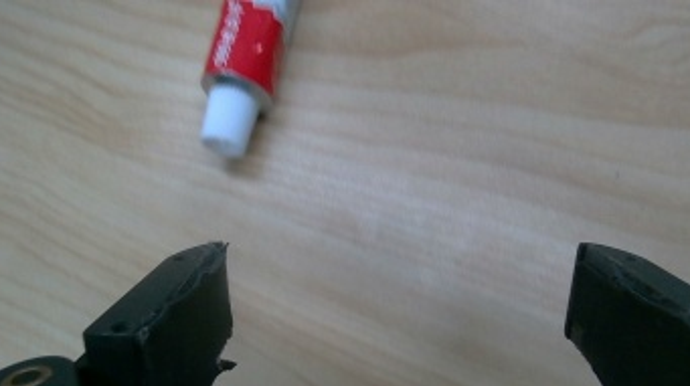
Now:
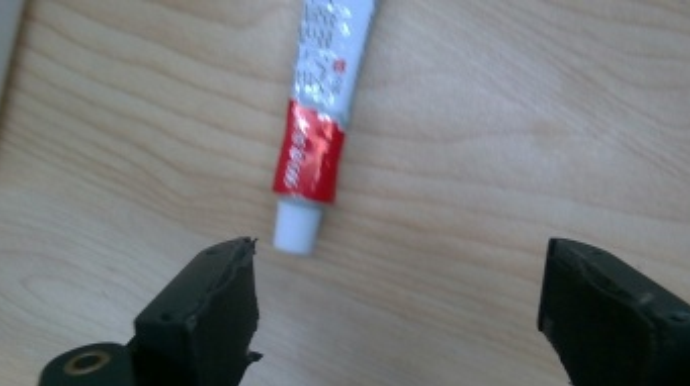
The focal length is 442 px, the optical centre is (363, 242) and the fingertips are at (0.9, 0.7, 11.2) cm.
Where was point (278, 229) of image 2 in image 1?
[206, 119]
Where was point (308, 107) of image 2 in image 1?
out of view
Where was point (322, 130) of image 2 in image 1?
[257, 14]
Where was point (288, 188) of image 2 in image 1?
[217, 68]
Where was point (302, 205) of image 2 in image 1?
[234, 86]
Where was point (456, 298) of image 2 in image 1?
[416, 217]
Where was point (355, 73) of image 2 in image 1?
out of view
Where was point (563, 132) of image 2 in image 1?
[507, 43]
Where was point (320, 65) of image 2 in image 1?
out of view
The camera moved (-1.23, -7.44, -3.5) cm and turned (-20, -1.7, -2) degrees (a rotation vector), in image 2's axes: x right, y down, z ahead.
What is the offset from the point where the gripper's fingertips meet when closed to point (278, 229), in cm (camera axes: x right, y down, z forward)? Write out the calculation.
Match in image 1: (206, 119)
Lens distortion: small
With the camera's turn undone = (206, 119) rotated by (20, 1.7, 2) degrees = (201, -78)
Parallax in y = -78 - 229 = -307 px
Pixels from centre = -78 - 242 = -320 px
Depth = (focal length * move down - pixels from centre * move ahead) / parallax = (442 * (-7.44) - (-320) * (-3.5)) / (-307) = (-3288.48 - 1120) / (-307) = -4408.48 / (-307) = 14.4 cm
Right of the camera = (x - centre x) * depth / focal length = (278 - 363) * 14.4 / 442 = -2.8 cm
Down from the camera = (y - centre y) * depth / focal length = (229 - 242) * 14.4 / 442 = -0.4 cm
From the fingertips = (right, down, depth) - fingertips = (-2.8, -0.4, 14.4) - (0.9, 0.7, 11.2) = (-3.7, -1.1, 3.2) cm
Between the fingers? no
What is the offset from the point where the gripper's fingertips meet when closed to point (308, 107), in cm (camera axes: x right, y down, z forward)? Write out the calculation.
Match in image 1: out of view, so can't triangulate
Estimated depth ≈ 13.4 cm
Right of the camera = (x - centre x) * depth / focal length = (308 - 363) * 13.4 / 442 = -1.7 cm
Down from the camera = (y - centre y) * depth / focal length = (107 - 242) * 13.4 / 442 = -4.1 cm
From the fingertips = (right, down, depth) - fingertips = (-1.7, -4.1, 13.4) - (0.9, 0.7, 11.2) = (-2.6, -4.8, 2.2) cm
Between the fingers? no
